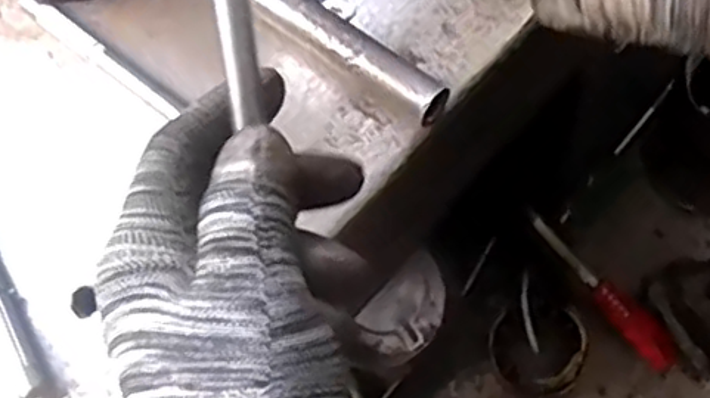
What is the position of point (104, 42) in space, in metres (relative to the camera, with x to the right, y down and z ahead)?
(-0.120, -0.076, 0.430)

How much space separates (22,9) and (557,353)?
0.508m

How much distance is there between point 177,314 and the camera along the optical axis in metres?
0.235

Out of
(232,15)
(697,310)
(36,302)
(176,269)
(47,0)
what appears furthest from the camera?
(697,310)

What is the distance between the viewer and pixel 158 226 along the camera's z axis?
0.261 meters

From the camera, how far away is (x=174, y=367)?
0.763 feet

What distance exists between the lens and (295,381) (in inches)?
9.06

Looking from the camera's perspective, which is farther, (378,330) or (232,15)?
(378,330)

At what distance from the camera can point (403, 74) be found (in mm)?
389

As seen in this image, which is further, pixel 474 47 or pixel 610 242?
pixel 610 242

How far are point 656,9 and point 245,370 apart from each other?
0.166m

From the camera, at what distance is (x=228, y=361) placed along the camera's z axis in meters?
0.228

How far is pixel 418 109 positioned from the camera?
38.2 centimetres

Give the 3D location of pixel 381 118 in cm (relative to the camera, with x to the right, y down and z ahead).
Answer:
(1.3, -3.7, 40.2)

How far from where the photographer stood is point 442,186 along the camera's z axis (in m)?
0.798

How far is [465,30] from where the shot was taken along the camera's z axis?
0.410 meters

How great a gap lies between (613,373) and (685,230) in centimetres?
15.5

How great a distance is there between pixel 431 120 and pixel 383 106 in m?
0.027

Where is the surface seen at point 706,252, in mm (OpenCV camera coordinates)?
(336, 51, 797)

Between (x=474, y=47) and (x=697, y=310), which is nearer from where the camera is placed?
(x=474, y=47)

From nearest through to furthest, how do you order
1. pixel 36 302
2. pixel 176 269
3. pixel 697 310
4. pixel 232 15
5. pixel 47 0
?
pixel 176 269 < pixel 232 15 < pixel 36 302 < pixel 47 0 < pixel 697 310

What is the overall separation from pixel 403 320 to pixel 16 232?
426 millimetres

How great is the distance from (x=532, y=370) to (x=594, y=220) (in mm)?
164
